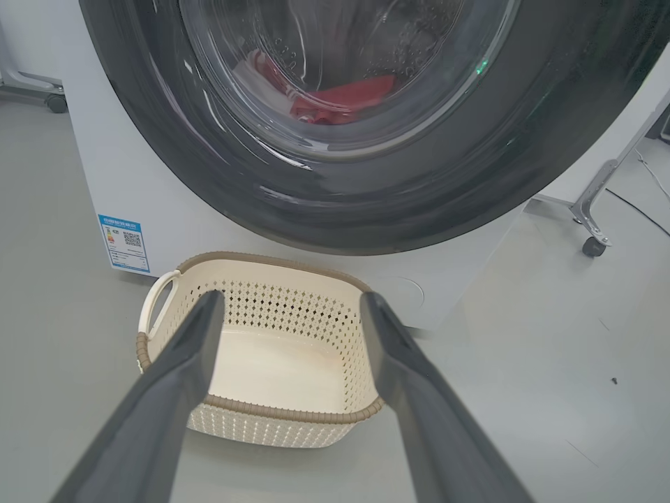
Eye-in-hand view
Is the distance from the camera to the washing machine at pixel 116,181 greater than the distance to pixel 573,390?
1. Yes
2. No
2
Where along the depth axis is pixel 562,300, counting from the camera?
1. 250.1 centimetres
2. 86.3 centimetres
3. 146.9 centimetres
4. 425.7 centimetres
2
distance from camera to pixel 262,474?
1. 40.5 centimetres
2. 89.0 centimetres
1
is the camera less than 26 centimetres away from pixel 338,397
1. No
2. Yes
1
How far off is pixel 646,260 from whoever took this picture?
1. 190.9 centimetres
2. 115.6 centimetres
2
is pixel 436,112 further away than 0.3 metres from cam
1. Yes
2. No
1
